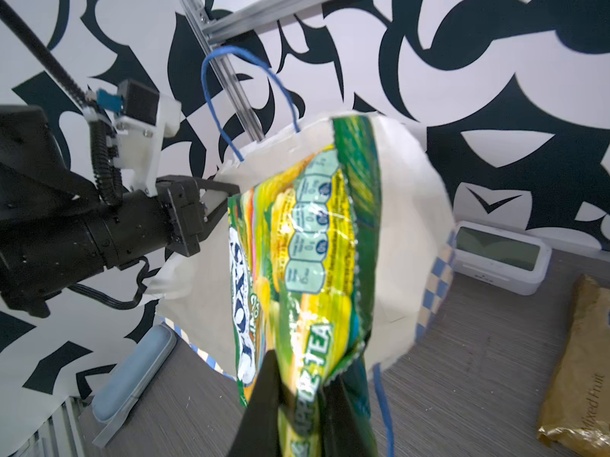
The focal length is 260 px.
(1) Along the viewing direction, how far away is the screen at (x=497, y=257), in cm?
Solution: 38.8 centimetres
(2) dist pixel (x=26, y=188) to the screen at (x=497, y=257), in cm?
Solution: 53.4 centimetres
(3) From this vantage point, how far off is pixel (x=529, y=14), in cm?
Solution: 29.2 centimetres
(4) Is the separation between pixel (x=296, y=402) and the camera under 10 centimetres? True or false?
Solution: true
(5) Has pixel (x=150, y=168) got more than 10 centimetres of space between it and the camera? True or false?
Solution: true
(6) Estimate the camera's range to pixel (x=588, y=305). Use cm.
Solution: 29.7 centimetres
